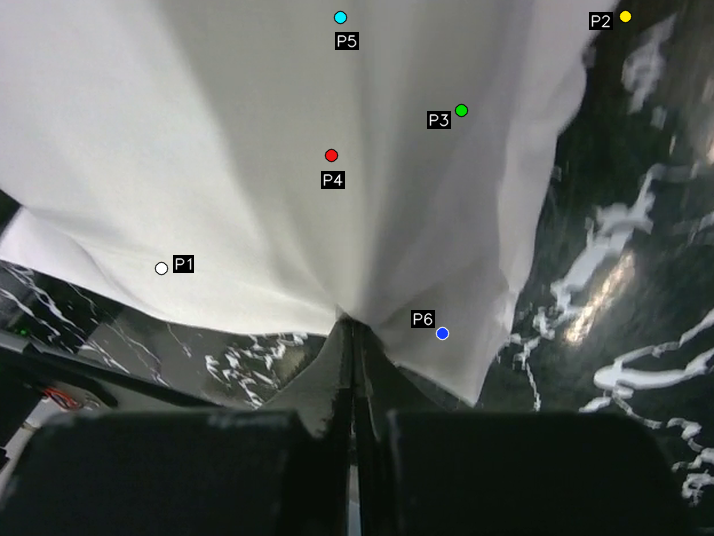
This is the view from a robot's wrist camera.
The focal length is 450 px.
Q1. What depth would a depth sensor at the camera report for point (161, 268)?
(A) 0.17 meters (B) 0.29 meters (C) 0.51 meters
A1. A

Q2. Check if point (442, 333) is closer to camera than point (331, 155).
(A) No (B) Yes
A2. A

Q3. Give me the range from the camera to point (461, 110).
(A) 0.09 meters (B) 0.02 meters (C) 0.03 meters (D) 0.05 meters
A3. A

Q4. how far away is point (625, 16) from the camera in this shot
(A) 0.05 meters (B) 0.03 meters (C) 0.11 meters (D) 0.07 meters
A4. D

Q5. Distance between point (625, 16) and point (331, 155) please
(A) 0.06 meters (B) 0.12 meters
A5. A

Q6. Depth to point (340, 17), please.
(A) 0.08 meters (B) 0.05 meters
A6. A

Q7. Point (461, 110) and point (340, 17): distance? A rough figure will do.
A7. 0.03 meters.

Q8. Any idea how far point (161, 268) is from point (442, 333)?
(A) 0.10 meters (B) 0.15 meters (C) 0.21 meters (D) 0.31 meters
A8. A

